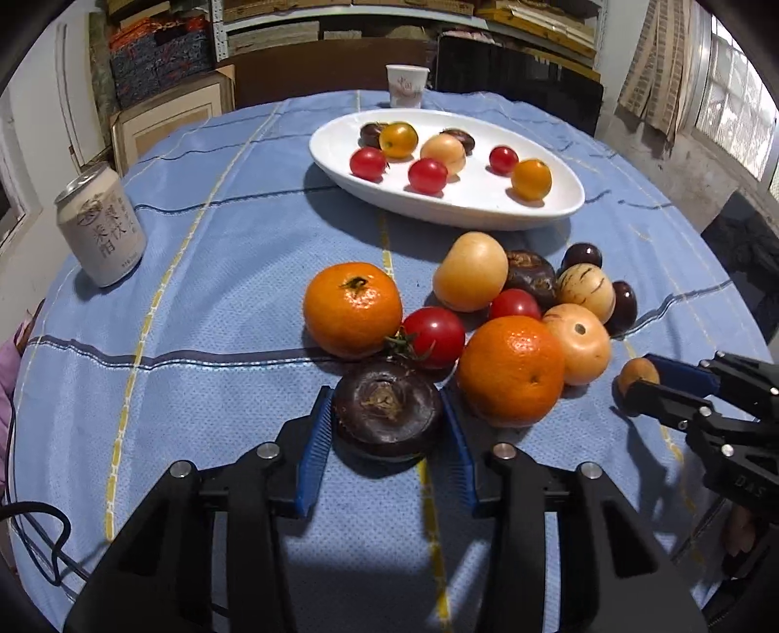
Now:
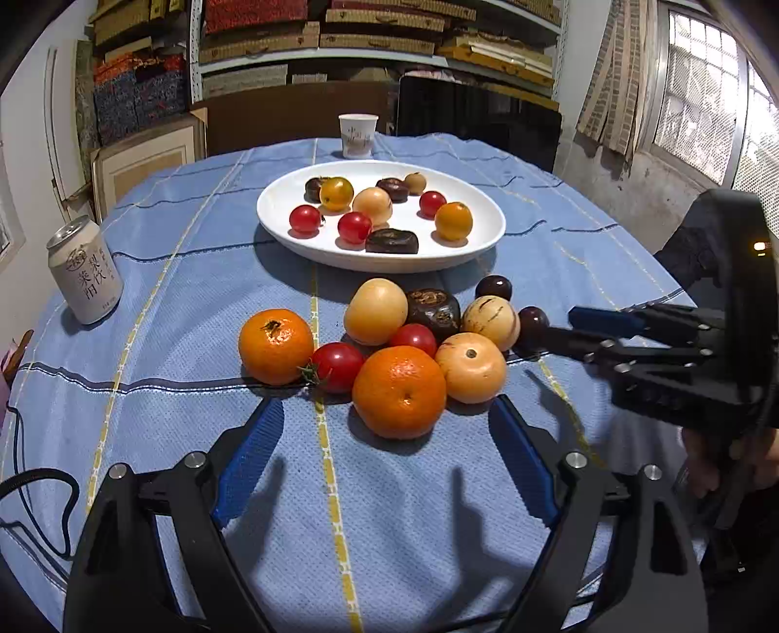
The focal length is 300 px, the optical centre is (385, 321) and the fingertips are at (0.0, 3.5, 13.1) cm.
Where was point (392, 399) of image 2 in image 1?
[518, 382]
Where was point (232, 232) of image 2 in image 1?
[277, 179]
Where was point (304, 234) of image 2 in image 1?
[368, 180]
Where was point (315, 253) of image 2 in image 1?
[387, 200]
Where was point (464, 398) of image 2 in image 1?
[571, 379]
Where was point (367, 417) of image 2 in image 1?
[479, 402]
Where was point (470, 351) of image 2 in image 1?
[578, 326]
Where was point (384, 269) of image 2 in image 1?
[466, 224]
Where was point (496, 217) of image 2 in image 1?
[570, 180]
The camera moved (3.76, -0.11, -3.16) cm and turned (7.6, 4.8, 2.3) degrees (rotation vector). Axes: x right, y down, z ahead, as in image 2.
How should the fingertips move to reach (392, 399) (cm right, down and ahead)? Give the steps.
Same point in image 1: (518, 382)
Lens distortion: too large to triangulate
Estimated depth ≈ 13.0 cm
Right of the camera = (x - centre x) * depth / focal length = (392 - 385) * 13.0 / 300 = 0.3 cm
Down from the camera = (y - centre y) * depth / focal length = (399 - 321) * 13.0 / 300 = 3.4 cm
From the fingertips = (right, down, depth) - fingertips = (0.3, 3.4, 13.0) - (0.0, 3.5, 13.1) = (0.3, -0.1, -0.1) cm
If I closed now, would that point be between the fingertips? yes
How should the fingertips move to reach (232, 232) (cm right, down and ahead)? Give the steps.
Same point in image 1: (277, 179)
Lens distortion: too large to triangulate
Estimated depth ≈ 28.8 cm
Right of the camera ≈ -16.7 cm
Down from the camera ≈ -9.7 cm
From the fingertips = (right, down, depth) - fingertips = (-16.7, -9.7, 28.8) - (0.0, 3.5, 13.1) = (-16.7, -13.2, 15.7) cm
If I closed now, would that point be between the fingertips? no
